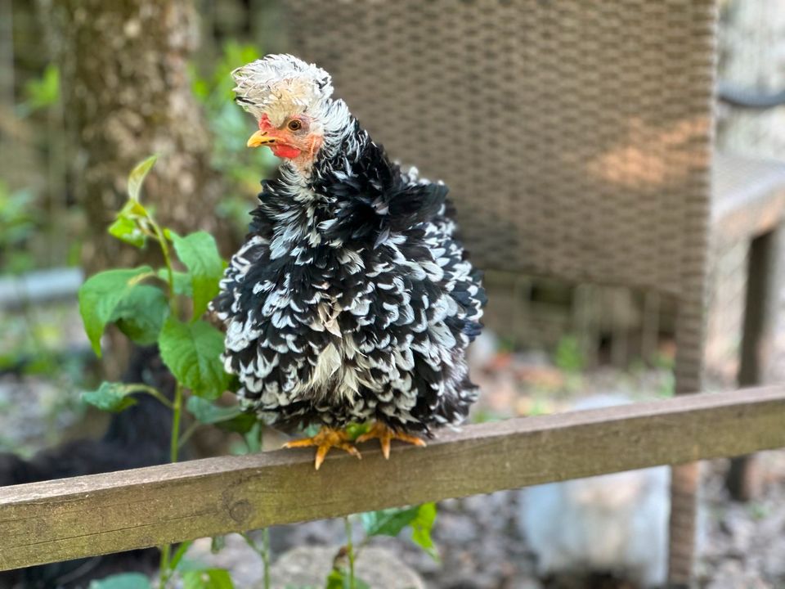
What's the range from the camera to the green leaf @ (x=105, y=298)?
a) 204 centimetres b) 93 centimetres c) 138 centimetres d) 63 centimetres
b)
Tell me how far into the scene point (x=369, y=334) sits, measured from the camera.
a) 44 centimetres b) 88 centimetres c) 22 centimetres
b)
How far back from the lens is point (x=352, y=258)?
a) 150 centimetres b) 255 centimetres c) 52 centimetres d) 88 centimetres
d)
How much distance separates the camera from point (x=352, y=311)?
a) 40 centimetres b) 88 centimetres
b)
does point (x=454, y=290) exceed 200 centimetres in distance from the camera
a) Yes b) No
b)
Please compute the straight-line distance between the green leaf @ (x=105, y=298) and point (x=352, y=258).
a) 8 centimetres b) 12 centimetres c) 18 centimetres
c)
